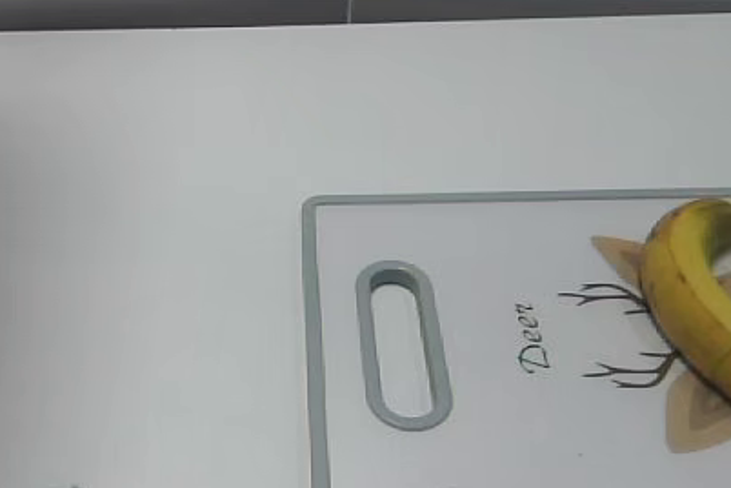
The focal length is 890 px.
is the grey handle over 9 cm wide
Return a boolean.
False

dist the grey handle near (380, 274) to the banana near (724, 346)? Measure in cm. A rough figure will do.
Around 17 cm.

